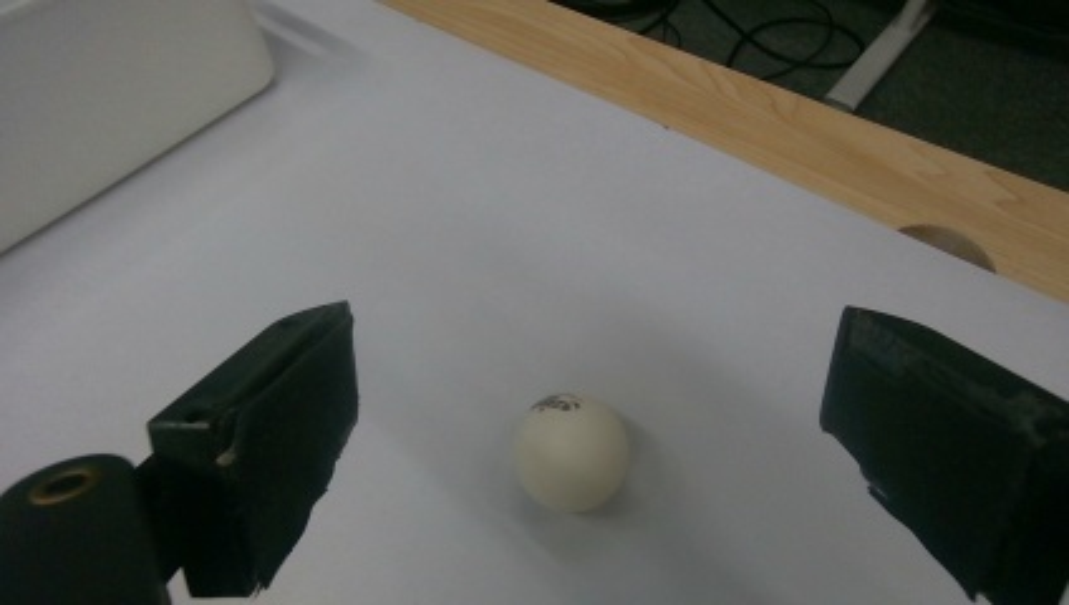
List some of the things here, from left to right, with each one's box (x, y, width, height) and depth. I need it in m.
- white ping pong ball: [514, 393, 116, 119]; 0.176 m
- black cable: [701, 0, 164, 81]; 1.418 m

